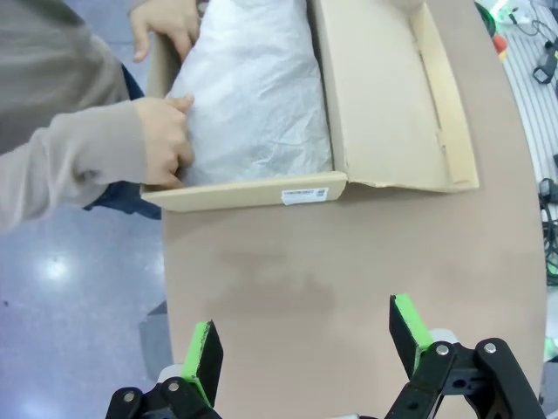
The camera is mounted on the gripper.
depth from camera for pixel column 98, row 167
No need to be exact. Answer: 26 centimeters
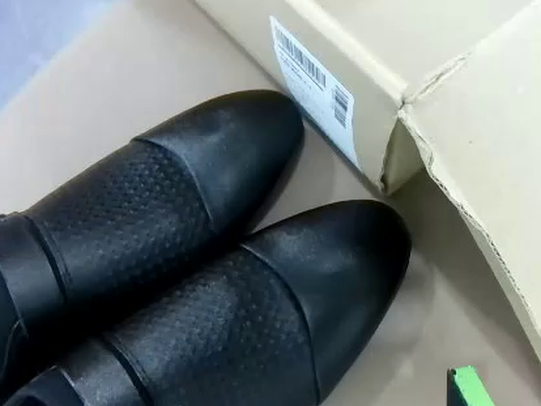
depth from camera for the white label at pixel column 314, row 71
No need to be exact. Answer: 18 centimeters
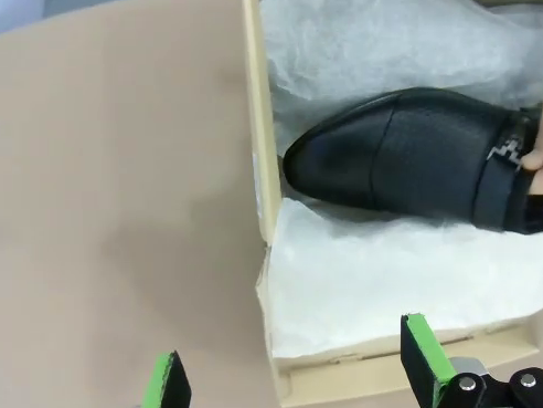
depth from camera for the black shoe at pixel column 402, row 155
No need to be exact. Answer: 28 centimeters
